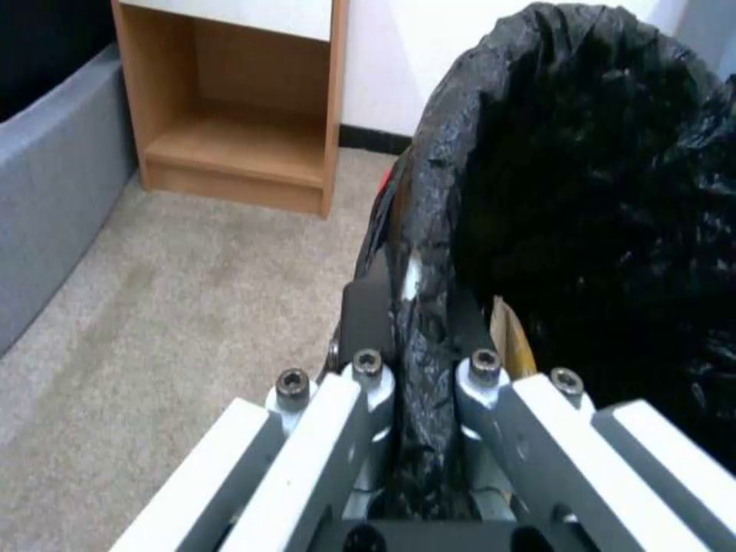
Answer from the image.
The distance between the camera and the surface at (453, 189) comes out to 10.7 centimeters.
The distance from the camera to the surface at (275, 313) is 62.3 centimeters.
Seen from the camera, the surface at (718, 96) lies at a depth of 16.6 centimeters.
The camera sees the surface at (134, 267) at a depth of 64.2 centimeters.
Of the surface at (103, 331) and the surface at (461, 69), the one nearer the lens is the surface at (461, 69).
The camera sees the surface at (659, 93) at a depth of 16.8 centimeters.
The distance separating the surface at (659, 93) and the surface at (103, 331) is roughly 65.3 centimeters.
